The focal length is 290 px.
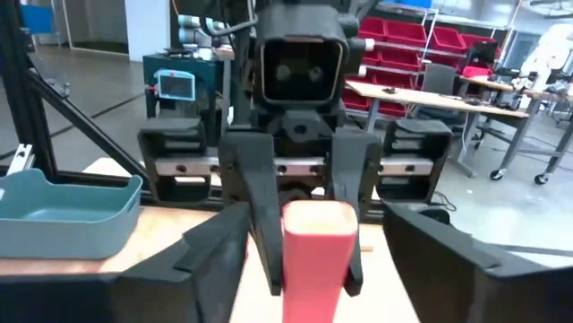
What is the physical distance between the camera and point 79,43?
543.0 cm

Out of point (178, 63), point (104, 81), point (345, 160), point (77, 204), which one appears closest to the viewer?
point (345, 160)

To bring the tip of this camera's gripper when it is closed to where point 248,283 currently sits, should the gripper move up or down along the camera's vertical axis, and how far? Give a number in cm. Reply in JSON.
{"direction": "down", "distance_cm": 15.7}

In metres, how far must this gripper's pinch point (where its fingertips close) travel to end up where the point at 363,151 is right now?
0.066

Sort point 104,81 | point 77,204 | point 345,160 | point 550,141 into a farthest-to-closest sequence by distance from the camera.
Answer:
1. point 104,81
2. point 550,141
3. point 77,204
4. point 345,160

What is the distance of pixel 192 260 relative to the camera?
0.207ft

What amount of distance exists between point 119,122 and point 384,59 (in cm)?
328.4

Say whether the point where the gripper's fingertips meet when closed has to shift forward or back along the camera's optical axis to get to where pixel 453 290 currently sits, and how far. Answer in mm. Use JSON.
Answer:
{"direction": "back", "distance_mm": 39}

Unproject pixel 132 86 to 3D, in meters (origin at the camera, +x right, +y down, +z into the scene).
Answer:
(-2.348, -1.165, 4.381)

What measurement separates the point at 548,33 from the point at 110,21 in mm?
6386

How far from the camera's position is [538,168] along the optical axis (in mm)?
3572

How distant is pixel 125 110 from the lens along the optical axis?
3.510 meters

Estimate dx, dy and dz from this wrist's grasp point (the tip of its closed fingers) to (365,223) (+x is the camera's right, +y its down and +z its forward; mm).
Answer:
(151, 106, 494)

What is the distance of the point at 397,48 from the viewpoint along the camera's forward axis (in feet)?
12.241

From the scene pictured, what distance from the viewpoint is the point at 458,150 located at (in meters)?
3.494

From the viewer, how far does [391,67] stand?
12.208ft

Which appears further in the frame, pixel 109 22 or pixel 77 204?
pixel 109 22

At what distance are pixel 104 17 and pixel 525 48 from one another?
273.32 inches

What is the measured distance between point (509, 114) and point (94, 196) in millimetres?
3490

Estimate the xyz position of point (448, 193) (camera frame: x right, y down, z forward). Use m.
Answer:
(1.488, 0.276, 2.686)

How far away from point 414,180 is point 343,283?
0.116 meters

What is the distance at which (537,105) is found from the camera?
110.24 inches

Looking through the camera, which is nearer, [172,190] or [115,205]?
[172,190]

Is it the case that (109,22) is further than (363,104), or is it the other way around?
(109,22)

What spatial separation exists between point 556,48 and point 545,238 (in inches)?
67.20

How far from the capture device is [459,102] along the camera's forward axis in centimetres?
308.2

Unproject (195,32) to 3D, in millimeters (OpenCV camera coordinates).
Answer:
(-742, -1051, 2330)
